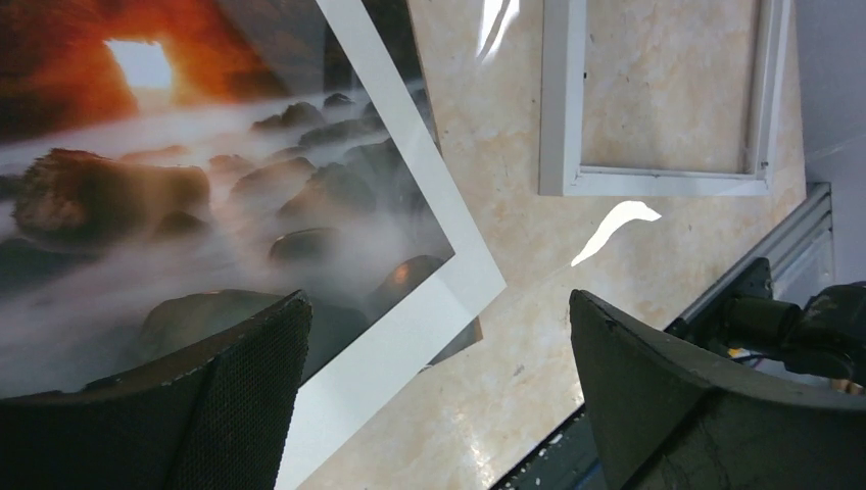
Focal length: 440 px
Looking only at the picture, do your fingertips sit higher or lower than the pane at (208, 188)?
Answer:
The fingertips are lower in the picture.
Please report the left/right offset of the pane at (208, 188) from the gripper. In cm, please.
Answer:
About 12.0 centimeters to the left, I think.
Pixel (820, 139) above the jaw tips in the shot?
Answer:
Yes.
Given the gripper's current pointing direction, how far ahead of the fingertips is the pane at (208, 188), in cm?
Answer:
It's 8.7 centimeters.
